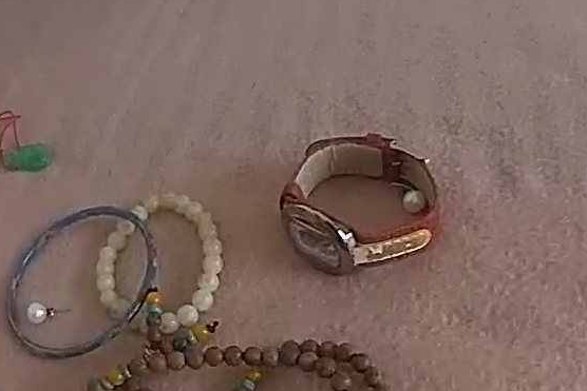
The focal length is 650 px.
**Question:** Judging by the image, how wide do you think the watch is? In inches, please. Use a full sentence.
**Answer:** Edge to edge, the watch spans 2.4 in.

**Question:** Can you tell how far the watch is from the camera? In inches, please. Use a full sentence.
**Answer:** In this image, the depth of the watch is roughly 9.2 in.

